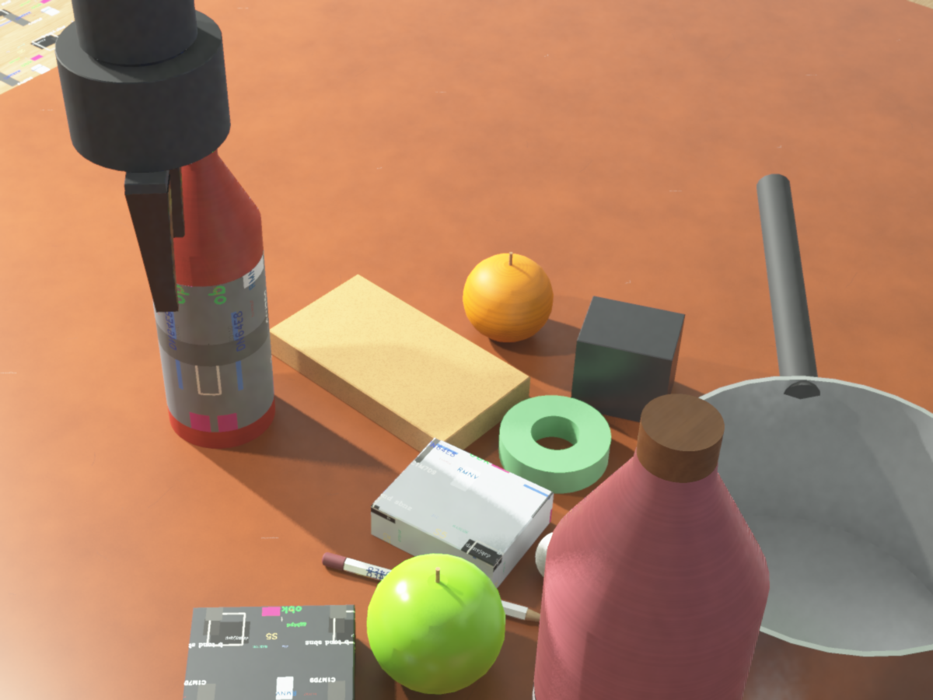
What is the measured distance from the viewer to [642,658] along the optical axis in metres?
0.545

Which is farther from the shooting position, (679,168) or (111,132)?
(679,168)

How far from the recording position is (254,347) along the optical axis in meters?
0.910

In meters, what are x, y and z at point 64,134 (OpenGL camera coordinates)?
(-0.336, 0.180, -1.223)

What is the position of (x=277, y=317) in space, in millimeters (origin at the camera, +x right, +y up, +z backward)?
(-136, 23, -1050)

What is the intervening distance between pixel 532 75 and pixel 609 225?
0.771 ft

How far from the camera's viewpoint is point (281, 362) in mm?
1014

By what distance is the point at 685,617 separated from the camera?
0.540 metres

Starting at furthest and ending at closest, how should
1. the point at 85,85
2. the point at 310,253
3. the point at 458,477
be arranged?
1. the point at 310,253
2. the point at 458,477
3. the point at 85,85

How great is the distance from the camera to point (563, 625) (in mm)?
565

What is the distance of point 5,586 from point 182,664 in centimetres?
12.4

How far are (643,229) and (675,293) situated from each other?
0.270 ft

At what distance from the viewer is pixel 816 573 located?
0.877 m

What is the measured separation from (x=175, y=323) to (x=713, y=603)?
17.65 inches

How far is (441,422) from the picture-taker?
94.1 centimetres

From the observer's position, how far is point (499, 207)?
116.3cm

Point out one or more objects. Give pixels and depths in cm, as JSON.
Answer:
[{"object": "box", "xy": [399, 365], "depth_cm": 98.2}]

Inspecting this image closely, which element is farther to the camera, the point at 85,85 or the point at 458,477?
the point at 458,477
